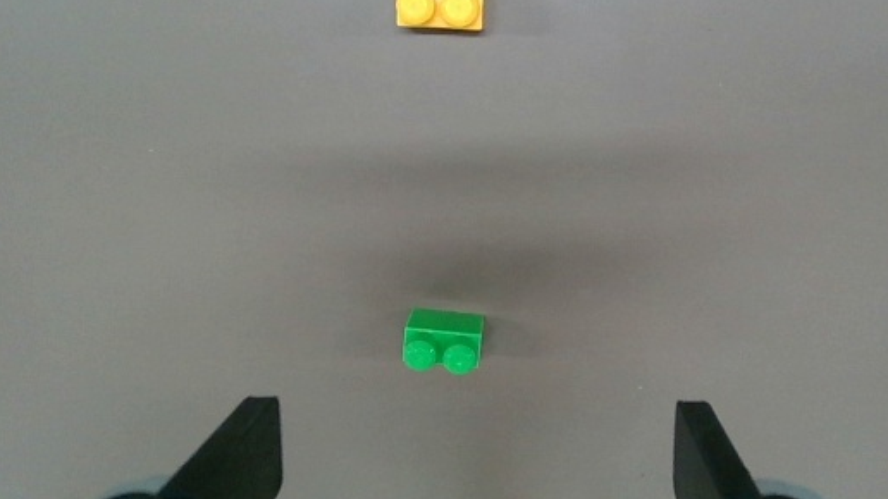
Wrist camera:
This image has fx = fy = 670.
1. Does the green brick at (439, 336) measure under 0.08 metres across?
yes
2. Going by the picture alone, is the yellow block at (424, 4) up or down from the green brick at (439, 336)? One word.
up
